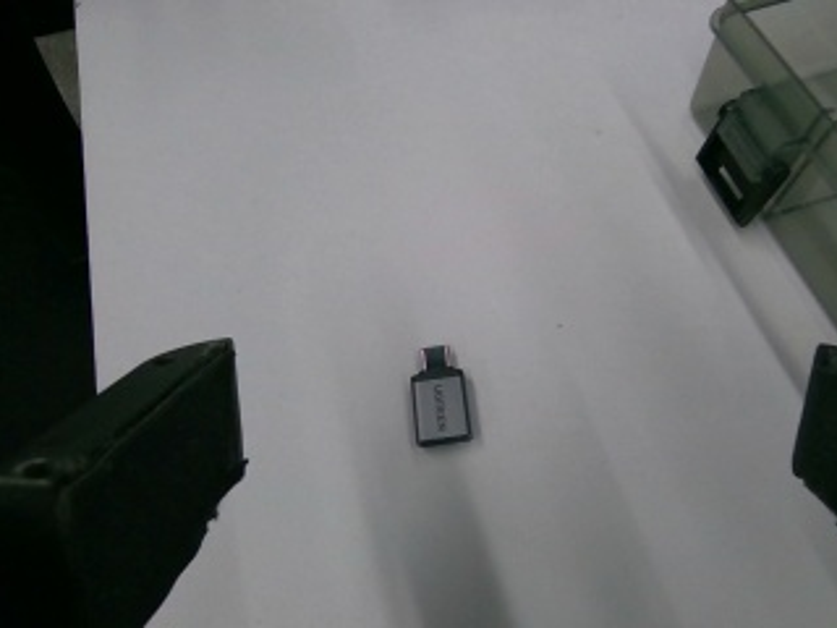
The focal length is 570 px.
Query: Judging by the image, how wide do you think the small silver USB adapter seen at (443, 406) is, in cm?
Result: 1.4 cm
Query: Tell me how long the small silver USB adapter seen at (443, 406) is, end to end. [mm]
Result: 27 mm
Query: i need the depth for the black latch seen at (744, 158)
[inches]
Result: 6.1 in
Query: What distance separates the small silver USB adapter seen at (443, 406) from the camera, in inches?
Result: 5.8 in
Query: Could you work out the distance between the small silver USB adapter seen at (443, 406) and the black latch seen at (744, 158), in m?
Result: 0.106 m
